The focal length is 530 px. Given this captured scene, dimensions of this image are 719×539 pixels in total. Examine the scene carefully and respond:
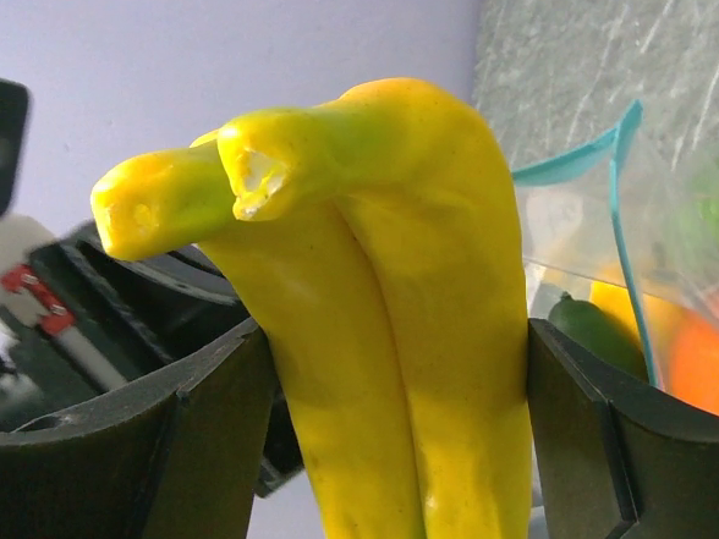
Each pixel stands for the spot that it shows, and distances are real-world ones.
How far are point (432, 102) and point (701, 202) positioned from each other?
285 millimetres

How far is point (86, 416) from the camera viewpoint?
0.084 m

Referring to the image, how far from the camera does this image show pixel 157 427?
0.271ft

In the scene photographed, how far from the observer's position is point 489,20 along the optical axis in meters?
0.632

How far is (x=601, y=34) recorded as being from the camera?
419mm

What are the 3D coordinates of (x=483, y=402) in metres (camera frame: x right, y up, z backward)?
(0.029, -0.031, -0.121)

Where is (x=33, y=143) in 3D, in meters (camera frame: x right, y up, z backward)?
(-0.332, 0.130, -0.587)

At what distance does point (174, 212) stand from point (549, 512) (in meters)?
0.100

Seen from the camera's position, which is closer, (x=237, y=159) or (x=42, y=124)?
(x=237, y=159)

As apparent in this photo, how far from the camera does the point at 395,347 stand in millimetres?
123

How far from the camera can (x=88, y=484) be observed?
66 millimetres

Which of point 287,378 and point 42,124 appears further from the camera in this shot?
point 42,124

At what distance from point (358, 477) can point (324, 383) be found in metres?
0.026

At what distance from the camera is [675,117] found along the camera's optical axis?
33.5 cm

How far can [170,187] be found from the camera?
9.5 centimetres

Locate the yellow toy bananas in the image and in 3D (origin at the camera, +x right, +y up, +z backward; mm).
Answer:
[415,265], at (12, 1, -110)

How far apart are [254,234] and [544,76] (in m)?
0.482

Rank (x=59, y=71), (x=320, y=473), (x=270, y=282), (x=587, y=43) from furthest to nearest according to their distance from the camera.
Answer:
(x=59, y=71) > (x=587, y=43) > (x=320, y=473) > (x=270, y=282)
